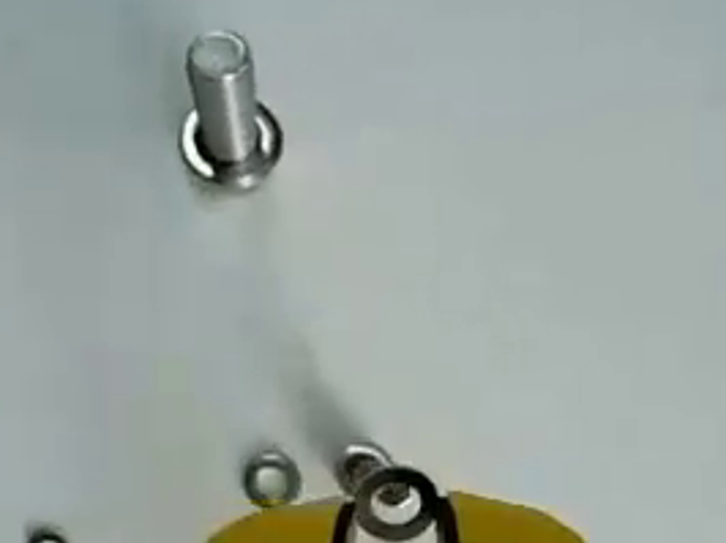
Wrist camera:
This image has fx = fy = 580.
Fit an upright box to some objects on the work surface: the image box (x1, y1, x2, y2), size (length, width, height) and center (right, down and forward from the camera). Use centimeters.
1. silver metal bolt: [180, 33, 281, 191], [3.3, 2.6, 6.5], [-4.2, -4.6, 17.4] cm

